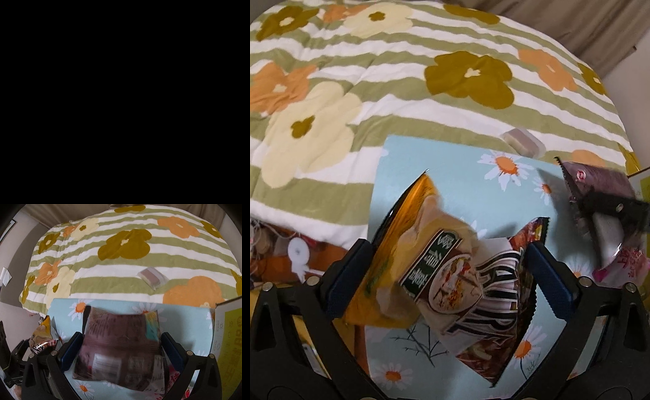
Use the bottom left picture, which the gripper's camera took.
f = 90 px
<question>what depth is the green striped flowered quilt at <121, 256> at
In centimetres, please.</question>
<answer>38.7</answer>
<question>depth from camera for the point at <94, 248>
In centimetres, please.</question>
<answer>43.4</answer>
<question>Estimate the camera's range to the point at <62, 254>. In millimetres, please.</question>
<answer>519</answer>
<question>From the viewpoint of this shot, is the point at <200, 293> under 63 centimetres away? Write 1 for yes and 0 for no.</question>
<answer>1</answer>
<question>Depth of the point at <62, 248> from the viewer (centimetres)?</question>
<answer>54.3</answer>
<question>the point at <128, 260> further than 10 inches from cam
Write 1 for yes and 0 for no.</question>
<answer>1</answer>
